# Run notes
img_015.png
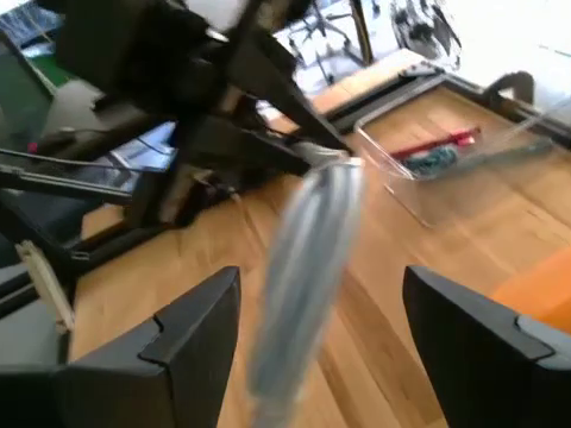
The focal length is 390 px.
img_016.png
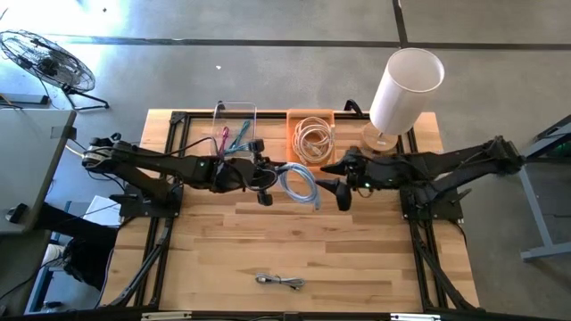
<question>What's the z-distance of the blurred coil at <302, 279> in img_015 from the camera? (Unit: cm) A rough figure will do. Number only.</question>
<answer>13</answer>
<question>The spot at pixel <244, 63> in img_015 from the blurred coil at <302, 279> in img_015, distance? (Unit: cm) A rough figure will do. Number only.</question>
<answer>12</answer>
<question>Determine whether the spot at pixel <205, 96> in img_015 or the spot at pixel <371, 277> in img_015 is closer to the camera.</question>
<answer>spot at pixel <205, 96> in img_015</answer>
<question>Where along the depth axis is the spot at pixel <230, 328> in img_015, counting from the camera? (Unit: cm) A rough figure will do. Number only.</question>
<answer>9</answer>
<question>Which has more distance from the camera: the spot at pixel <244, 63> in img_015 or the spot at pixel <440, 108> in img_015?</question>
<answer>spot at pixel <440, 108> in img_015</answer>
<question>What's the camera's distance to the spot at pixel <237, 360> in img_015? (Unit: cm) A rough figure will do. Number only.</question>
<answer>45</answer>
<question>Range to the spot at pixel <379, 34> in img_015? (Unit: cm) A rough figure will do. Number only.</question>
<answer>279</answer>
